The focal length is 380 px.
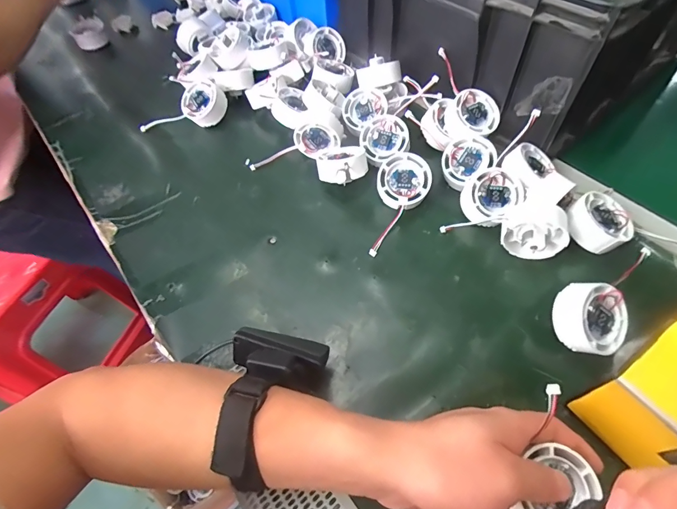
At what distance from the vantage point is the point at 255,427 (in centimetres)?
23.3

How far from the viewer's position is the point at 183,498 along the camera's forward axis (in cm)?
72.0

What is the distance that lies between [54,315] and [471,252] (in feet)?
4.854

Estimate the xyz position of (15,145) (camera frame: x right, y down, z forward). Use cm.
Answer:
(-53.9, -18.1, 63.9)

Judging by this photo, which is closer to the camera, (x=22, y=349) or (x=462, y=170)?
(x=462, y=170)

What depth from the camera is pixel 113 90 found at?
0.690 meters

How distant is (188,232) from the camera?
411 mm

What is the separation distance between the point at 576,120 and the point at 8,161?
33.68 inches

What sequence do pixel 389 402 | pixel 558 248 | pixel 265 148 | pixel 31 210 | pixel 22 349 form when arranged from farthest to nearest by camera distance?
pixel 22 349 > pixel 31 210 > pixel 265 148 > pixel 558 248 > pixel 389 402

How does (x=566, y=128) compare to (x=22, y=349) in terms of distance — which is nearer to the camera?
(x=566, y=128)

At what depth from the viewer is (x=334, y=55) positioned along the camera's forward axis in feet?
1.785

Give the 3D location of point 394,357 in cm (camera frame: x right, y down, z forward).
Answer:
(4.7, 8.6, 32.3)

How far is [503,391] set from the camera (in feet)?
0.997

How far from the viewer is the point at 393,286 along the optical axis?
14.41 inches

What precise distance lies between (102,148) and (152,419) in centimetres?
42.2

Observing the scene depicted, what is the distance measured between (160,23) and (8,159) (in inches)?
13.57

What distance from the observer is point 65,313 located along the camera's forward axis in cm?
134.5

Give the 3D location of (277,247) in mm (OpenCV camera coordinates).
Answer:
(-63, -7, 398)

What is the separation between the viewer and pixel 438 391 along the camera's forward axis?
0.301 meters

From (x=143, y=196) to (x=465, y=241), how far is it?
367mm

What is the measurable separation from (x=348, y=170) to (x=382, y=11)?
23.5cm

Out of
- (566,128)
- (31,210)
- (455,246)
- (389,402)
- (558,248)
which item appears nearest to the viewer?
(389,402)
